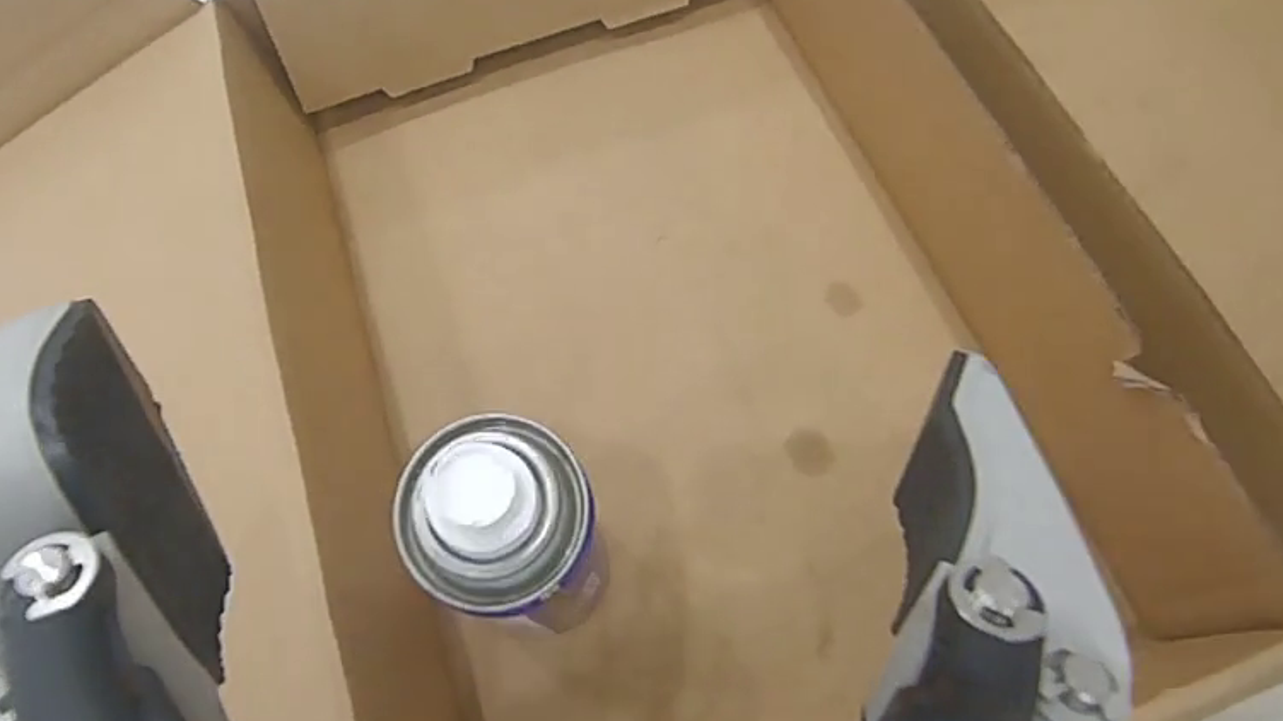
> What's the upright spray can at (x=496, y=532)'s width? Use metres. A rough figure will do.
0.04 metres
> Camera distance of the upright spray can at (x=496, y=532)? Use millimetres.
162 millimetres
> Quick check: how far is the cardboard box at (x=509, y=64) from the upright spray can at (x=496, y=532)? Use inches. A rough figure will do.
9 inches
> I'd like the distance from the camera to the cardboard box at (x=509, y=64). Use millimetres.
346 millimetres
